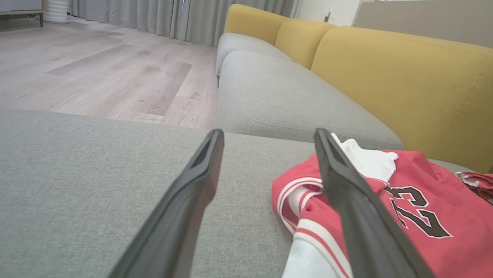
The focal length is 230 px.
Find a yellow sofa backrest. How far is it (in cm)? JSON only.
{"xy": [447, 89], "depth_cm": 68.5}
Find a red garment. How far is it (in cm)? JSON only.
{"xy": [470, 243], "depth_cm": 25.9}
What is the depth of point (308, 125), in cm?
62.8
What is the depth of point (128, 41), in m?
2.401
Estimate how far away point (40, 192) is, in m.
0.202
